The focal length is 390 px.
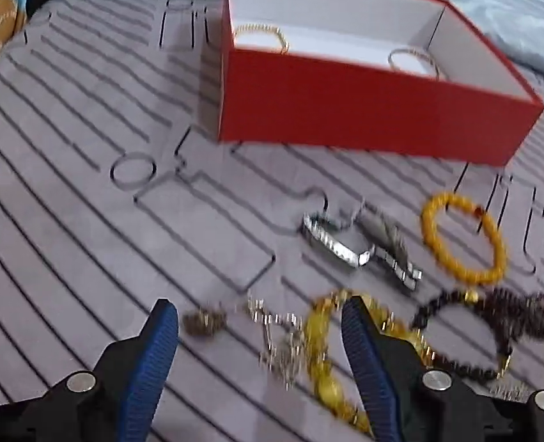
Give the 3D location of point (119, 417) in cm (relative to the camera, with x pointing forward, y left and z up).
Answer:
(6.9, 3.1, -4.0)

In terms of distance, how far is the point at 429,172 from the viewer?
25.2 centimetres

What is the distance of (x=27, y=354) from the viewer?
140 mm

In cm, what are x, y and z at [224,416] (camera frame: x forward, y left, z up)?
(14.6, 1.9, -8.0)

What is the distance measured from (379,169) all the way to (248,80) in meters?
0.101

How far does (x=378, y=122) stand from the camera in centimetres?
22.9

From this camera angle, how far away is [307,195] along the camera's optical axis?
0.726 feet

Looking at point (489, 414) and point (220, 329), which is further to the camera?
point (220, 329)

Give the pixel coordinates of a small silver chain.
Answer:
(280, 338)

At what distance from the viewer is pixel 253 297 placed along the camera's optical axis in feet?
0.591

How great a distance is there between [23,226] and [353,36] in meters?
0.334

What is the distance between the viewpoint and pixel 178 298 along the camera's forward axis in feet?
0.564

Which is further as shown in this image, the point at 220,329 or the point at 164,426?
the point at 220,329

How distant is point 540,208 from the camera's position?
25.8 cm

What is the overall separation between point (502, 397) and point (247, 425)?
133 mm

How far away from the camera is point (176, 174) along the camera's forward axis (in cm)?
21.2

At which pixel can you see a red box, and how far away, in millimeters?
(373,107), 219 millimeters

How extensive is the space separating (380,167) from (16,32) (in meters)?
0.370
